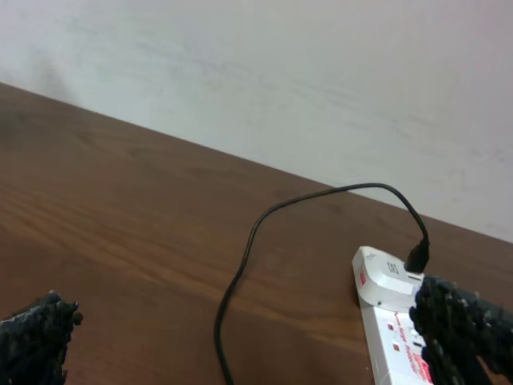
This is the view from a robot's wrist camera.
The gripper's remaining advance to be level with the white adapter at 387,285 is 18.2 centimetres.
From the hand's current position, the white adapter at 387,285 is to the right.
